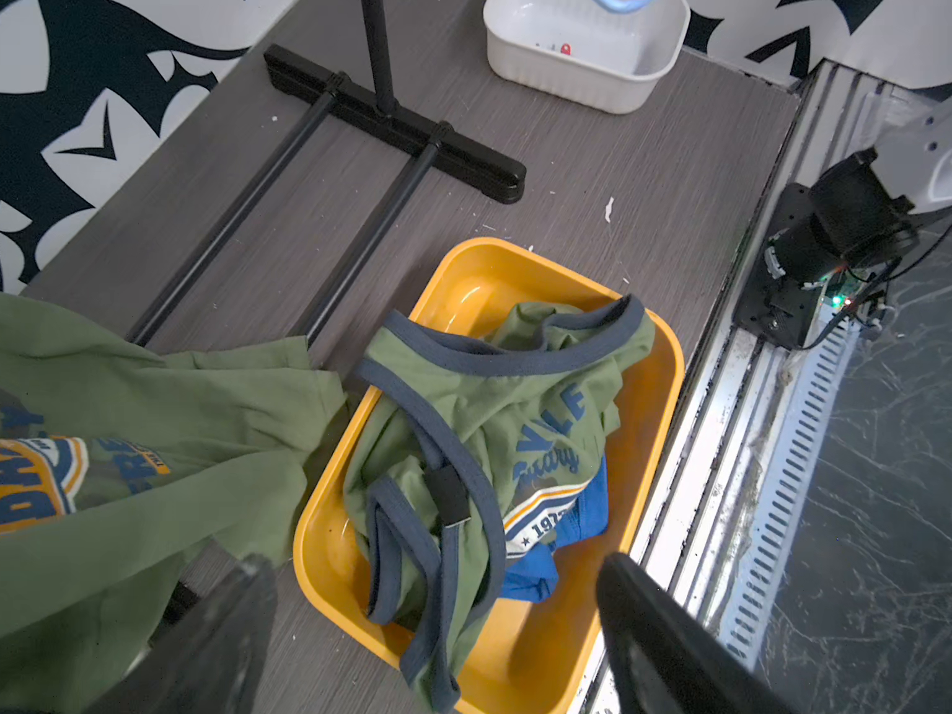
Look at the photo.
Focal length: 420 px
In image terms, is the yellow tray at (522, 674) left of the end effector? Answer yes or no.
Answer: no
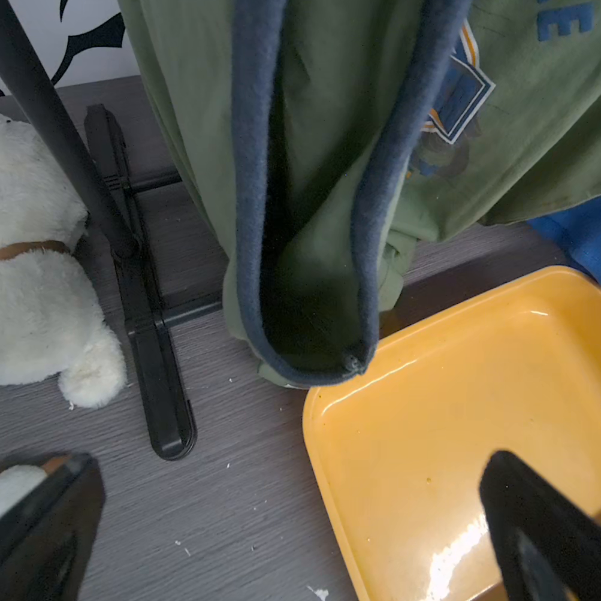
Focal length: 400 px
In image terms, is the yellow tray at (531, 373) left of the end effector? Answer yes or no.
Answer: no
